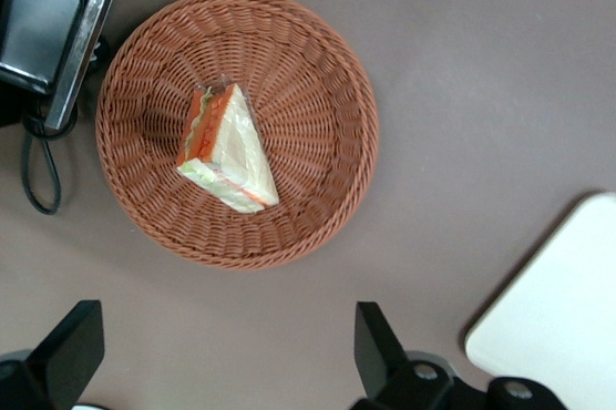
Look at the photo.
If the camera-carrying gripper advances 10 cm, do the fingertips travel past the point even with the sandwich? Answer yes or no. No.
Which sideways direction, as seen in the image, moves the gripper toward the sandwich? left
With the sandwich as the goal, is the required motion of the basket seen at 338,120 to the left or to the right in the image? left
